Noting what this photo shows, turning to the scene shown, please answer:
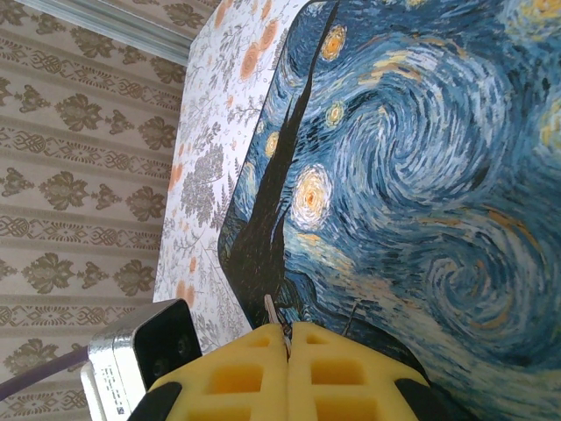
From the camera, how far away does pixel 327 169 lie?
0.112m

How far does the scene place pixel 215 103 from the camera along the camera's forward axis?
0.455 metres

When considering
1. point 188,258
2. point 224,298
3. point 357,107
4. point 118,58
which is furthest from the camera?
point 118,58

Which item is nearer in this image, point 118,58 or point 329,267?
point 329,267

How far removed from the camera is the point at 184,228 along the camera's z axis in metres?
0.484

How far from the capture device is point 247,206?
15.3cm

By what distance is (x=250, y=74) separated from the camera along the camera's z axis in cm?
37.2

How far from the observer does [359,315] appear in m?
0.094

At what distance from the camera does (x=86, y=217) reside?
0.605 m

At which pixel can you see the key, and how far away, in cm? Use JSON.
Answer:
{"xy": [272, 309], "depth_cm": 12.9}

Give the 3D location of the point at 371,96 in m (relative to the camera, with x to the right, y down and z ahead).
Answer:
(0.026, -0.033, 0.100)

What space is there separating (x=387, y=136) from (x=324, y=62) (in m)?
0.044

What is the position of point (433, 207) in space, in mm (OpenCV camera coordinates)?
(35, -1, 80)

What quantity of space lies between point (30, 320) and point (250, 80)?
530mm

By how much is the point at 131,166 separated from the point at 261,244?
1.929 feet

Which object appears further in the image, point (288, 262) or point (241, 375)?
point (288, 262)

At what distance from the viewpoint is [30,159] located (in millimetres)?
564

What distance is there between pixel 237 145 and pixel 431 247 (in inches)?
12.31
